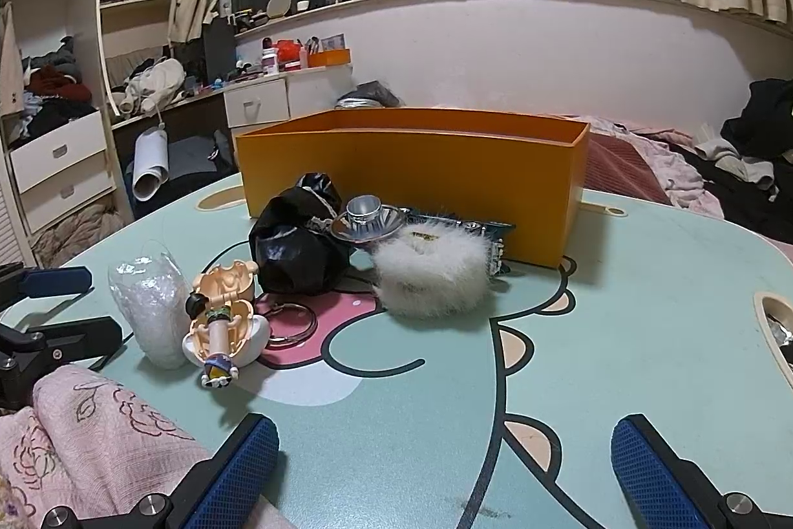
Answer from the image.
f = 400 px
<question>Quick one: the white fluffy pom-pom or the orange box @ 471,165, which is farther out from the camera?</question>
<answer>orange box</answer>
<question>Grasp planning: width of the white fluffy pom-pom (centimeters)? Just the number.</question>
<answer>4.6</answer>
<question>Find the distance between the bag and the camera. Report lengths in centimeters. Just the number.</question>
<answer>16.5</answer>
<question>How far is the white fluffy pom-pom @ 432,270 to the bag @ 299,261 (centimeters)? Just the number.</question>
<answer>5.8</answer>
